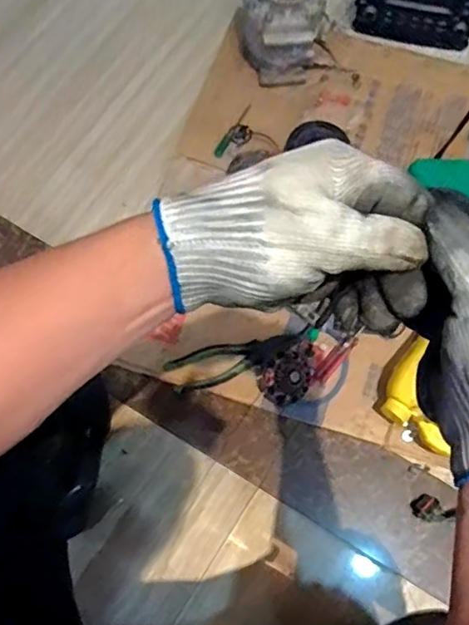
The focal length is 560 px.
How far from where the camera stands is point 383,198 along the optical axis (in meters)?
0.28

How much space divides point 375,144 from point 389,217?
0.76 m

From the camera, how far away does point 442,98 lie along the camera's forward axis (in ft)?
3.41

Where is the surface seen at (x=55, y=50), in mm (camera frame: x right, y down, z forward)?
(-316, -456, 1135)

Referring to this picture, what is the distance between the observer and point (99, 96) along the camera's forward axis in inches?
42.50

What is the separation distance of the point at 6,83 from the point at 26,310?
0.96 metres

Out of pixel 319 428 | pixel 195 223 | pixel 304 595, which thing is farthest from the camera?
pixel 319 428

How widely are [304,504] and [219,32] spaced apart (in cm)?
85.8

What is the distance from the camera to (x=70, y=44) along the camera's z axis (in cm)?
114.1

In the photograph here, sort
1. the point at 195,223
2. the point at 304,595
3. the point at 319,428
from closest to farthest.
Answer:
the point at 195,223 < the point at 304,595 < the point at 319,428

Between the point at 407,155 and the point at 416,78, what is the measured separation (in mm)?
178

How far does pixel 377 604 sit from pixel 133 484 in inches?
15.09

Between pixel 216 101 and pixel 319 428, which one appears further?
pixel 216 101

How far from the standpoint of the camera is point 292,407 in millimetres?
811

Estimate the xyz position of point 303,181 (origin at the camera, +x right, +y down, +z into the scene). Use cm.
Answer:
(3.3, -5.9, 27.4)

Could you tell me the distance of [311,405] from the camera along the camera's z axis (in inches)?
32.04

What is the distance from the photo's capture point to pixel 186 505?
2.524 ft

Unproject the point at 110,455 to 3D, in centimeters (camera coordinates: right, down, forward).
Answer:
(-17.9, 21.1, 80.1)

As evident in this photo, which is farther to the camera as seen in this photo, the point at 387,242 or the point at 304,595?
the point at 304,595

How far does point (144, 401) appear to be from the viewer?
0.84m

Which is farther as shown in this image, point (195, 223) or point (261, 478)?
point (261, 478)

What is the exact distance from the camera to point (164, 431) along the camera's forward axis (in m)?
0.81

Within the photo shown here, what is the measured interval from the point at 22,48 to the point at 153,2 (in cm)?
25.6
